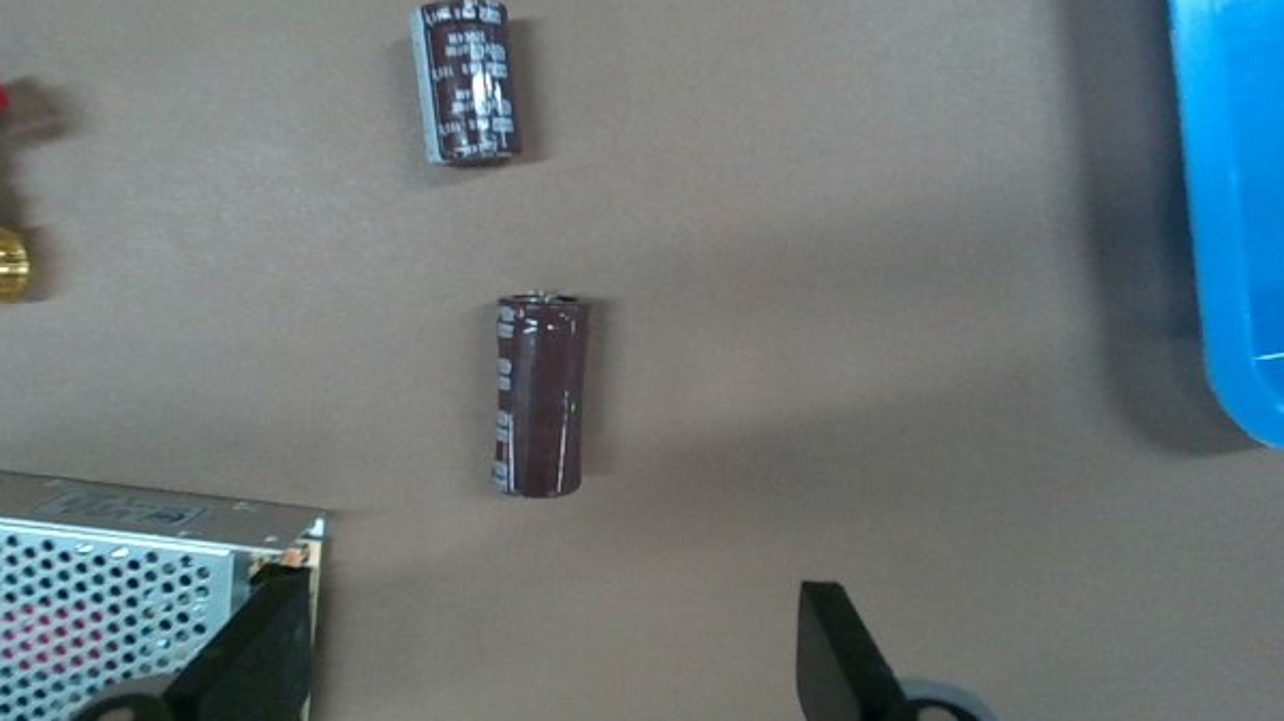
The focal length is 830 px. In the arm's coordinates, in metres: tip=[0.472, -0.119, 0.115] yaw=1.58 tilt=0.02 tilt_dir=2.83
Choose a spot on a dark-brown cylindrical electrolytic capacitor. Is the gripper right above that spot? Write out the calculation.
Dark-brown cylindrical electrolytic capacitor: at (544, 330)
Going straight down, the gripper lands at: (572, 486)
Offset right in the image ≈ -0.007 m
Offset up in the image ≈ 0.051 m
Image right, in the arm's axes = (cos(yaw), sin(yaw)) = (cos(1.58), sin(1.58)) = (-0.009, 1.000)
Image up, in the arm's axes = (-sin(yaw), cos(yaw)) = (-1.000, -0.009)
Move = offset right × image right + offset up × image up = -0.007 × (-0.009, 1.000) + 0.051 × (-1.000, -0.009) = (-0.051, -0.007) m
New position = tip + move = (0.472, -0.119) + (-0.051, -0.007) = (0.421, -0.126) m
Distance to move = √((-0.051)² + (-0.007)²) = 0.051 m
Lined up (within 0.02 m)? 0.051 ≥ 0.02, so no
